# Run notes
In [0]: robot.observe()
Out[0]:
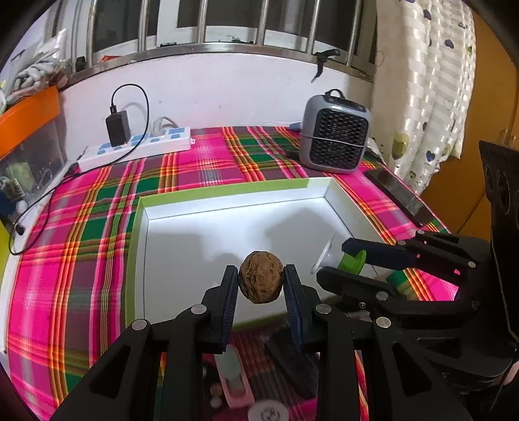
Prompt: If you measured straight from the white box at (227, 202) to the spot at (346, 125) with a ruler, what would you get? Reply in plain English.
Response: Estimated: 0.218 m.

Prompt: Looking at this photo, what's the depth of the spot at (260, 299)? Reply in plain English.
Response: Its depth is about 0.103 m.

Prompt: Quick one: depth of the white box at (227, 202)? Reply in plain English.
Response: The white box at (227, 202) sits about 0.227 m away.

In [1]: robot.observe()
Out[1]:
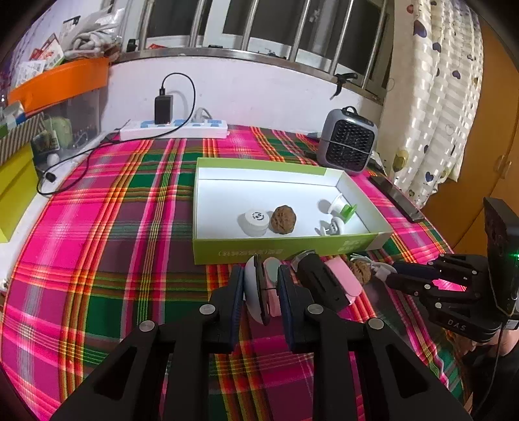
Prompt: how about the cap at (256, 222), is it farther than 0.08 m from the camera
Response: yes

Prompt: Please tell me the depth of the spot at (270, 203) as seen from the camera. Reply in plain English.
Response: Somewhere near 0.261 m.

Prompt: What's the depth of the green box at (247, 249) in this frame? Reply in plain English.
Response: 0.168 m, roughly.

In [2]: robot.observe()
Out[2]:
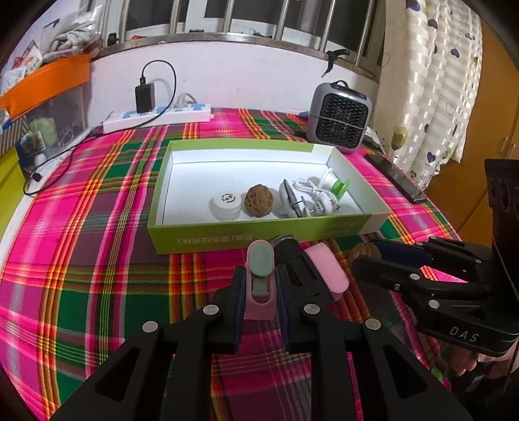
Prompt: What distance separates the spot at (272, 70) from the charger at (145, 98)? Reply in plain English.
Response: About 0.326 m.

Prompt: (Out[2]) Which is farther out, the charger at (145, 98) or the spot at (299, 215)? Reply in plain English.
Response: The charger at (145, 98) lies farther out.

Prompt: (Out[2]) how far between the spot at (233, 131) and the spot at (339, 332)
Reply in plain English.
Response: It's about 0.361 m.

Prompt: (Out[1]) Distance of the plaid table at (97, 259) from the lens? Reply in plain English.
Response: The plaid table at (97, 259) sits about 0.146 m away.

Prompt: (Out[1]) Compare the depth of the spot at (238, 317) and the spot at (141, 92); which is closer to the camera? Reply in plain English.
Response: Should be the spot at (238, 317).

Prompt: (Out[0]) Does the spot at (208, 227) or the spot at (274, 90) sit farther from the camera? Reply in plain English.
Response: It's the spot at (274, 90).

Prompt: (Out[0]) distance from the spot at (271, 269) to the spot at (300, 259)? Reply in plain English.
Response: About 0.095 m, straight-line.

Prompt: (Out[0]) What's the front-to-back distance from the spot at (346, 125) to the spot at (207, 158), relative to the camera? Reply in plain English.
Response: About 0.060 m.

